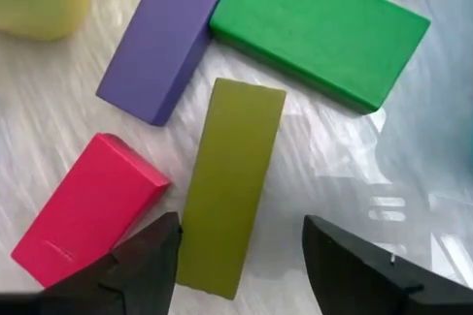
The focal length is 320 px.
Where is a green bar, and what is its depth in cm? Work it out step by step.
Position in the image: (246, 107)
Edge pixels: (202, 289), (250, 85)
Size in the image = √((250 − 202)² + (289 − 85)²) = 210 px
Real size ≈ 6.9 cm
Depth = focal length × real size / size in the image = 320 × 6.9 / 210 = 10.5 cm
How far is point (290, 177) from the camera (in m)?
0.114
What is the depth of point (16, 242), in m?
0.134
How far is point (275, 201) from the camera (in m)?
0.115
